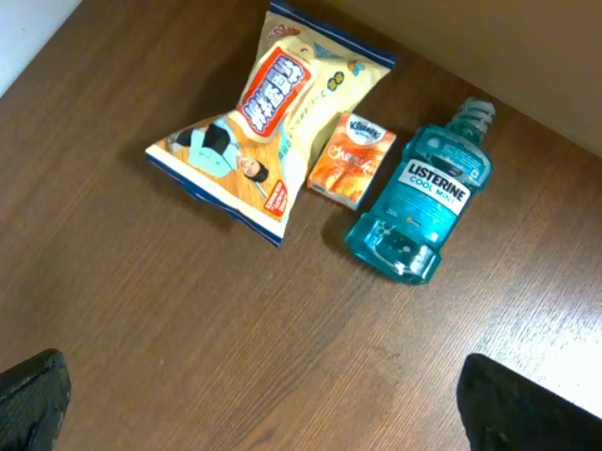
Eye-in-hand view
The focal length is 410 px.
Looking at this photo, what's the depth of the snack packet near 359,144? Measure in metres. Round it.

The camera is 0.37 metres from the snack packet near 359,144.

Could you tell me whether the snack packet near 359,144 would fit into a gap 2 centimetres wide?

Nope

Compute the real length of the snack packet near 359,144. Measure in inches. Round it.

Roughly 3 inches.

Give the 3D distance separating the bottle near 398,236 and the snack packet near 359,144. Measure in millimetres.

Looks like 89 millimetres.

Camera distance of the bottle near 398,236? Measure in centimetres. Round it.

34 centimetres from the camera.

